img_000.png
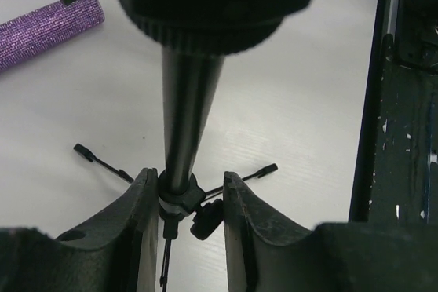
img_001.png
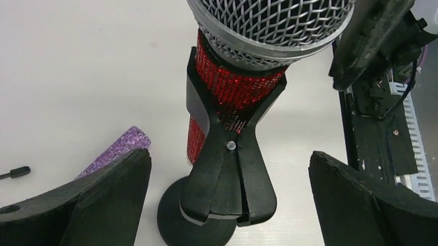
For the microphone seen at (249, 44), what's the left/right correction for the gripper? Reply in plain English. Probably 0.007 m to the right.
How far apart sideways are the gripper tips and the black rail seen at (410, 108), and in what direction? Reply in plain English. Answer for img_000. Around 0.252 m to the right.
